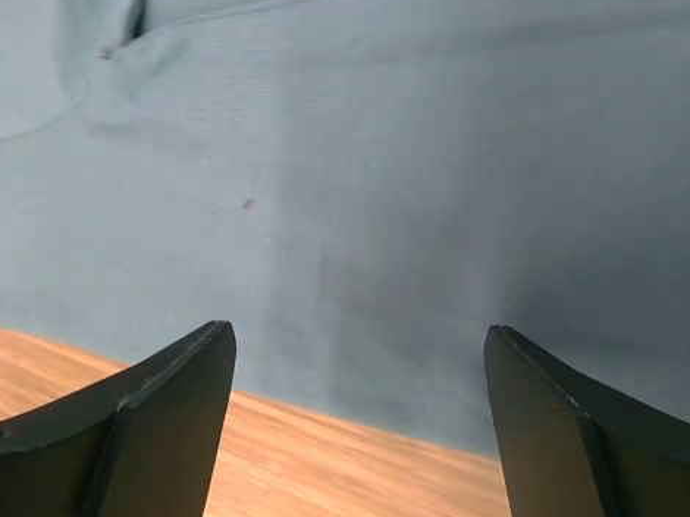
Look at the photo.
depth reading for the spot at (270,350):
0.207 m
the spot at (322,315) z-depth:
0.192 m
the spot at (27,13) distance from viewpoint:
0.264 m
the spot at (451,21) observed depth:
0.154 m
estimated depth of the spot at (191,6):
0.207 m
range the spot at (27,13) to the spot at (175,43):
0.101 m
